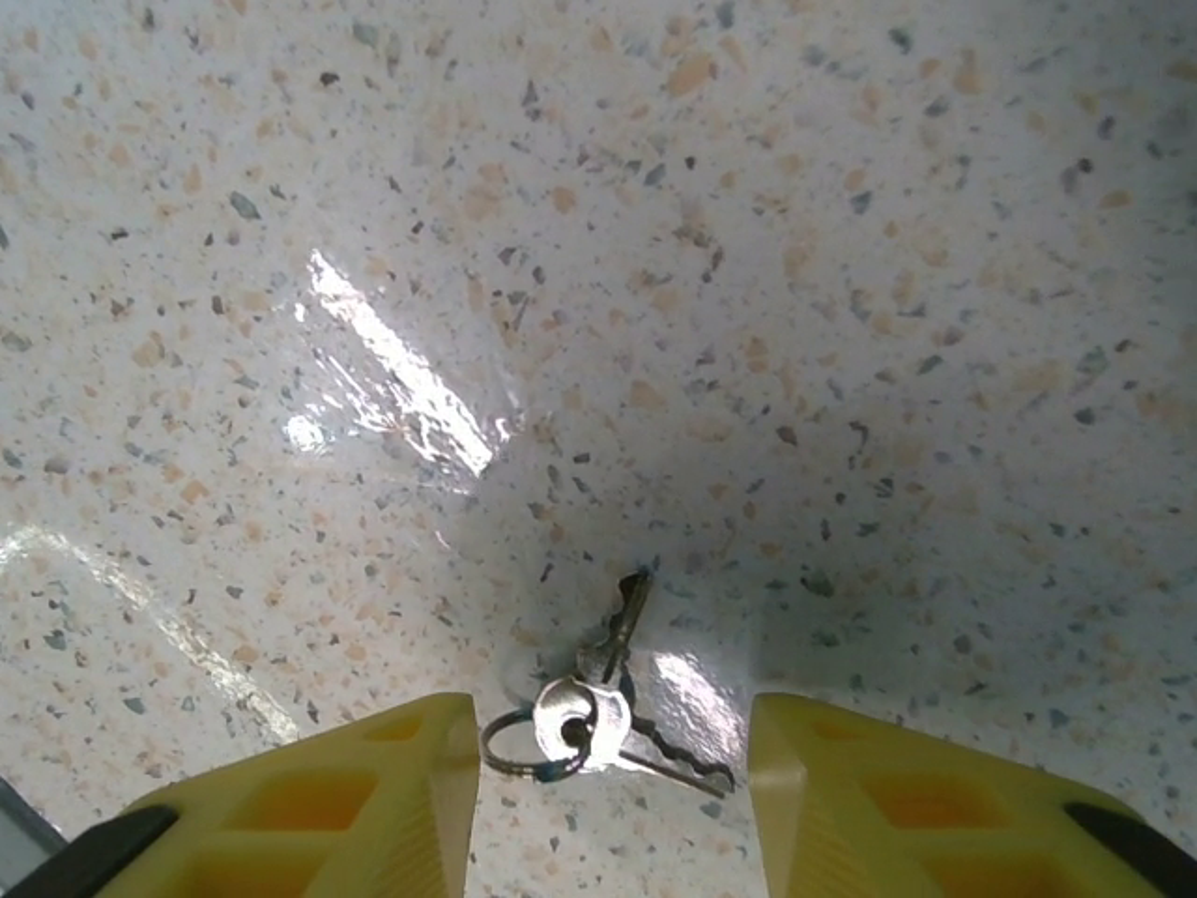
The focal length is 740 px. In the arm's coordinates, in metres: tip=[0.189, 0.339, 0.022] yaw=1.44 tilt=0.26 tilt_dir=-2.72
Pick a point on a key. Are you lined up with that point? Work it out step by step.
Key: pixel (627, 623)
Spot straight below the gripper: (623, 677)
Offset right in the image ≈ 0.001 m
Offset up in the image ≈ 0.009 m
Image right, in the arm's axes = (cos(yaw), sin(yaw)) = (cos(1.44), sin(1.44)) = (0.130, 0.991)
Image up, in the arm's axes = (-sin(yaw), cos(yaw)) = (-0.991, 0.130)
Move = offset right * image right + offset up * image up = 0.001 * (0.130, 0.991) + 0.009 * (-0.991, 0.130) = (-0.009, 0.002) m
New position = tip + move = (0.189, 0.339) + (-0.009, 0.002) = (0.180, 0.341) m
Distance to move = sqrt((-0.009)^2 + 0.002^2) = 0.009 m
Lined up (within 0.02 m)? 0.009 < 0.02, so yes
